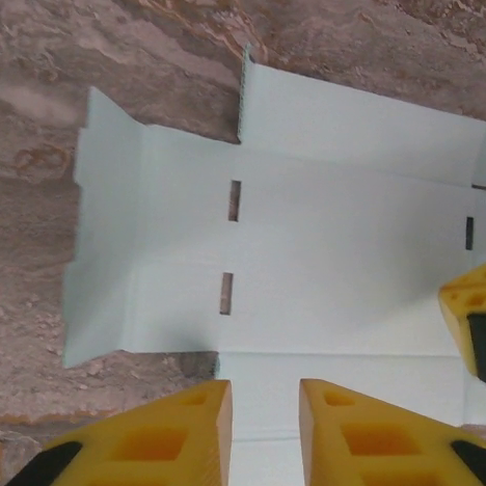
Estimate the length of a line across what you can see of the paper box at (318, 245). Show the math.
Physical span ~ 19.2 cm
Endpoints: (277, 439), (352, 90)
Apparent span = sqrt((352 - 277)**2 + (439 - 90)**2) = 357 px
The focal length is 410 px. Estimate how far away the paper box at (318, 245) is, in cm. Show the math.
Depth = focal length * physical span / apparent span = 410 * 19.2 / 357 = 22.1 cm
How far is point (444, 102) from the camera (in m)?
0.251
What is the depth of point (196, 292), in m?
0.195
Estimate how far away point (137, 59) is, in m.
0.194
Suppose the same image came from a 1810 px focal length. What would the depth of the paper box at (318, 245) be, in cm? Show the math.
Depth = focal length * physical span / apparent span = 1810 * 19.2 / 357 = 97.3 cm
